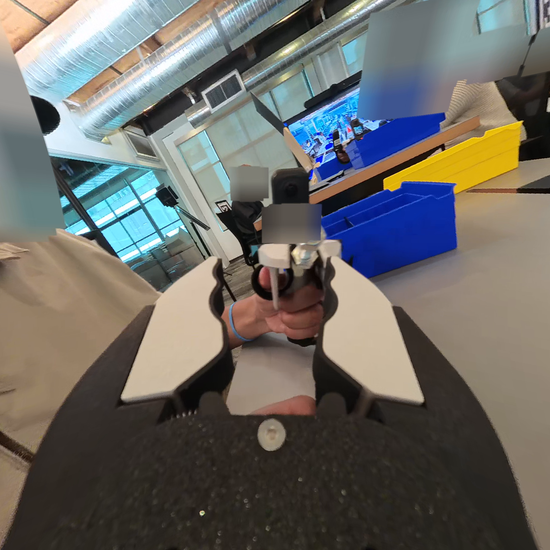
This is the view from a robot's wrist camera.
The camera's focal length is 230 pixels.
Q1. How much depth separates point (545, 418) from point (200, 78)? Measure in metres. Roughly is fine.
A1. 3.6

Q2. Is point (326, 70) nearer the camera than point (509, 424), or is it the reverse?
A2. point (509, 424)

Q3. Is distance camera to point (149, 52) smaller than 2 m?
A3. no

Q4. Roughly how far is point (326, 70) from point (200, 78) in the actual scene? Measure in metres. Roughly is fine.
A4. 2.2

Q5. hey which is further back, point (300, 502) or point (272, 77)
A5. point (272, 77)

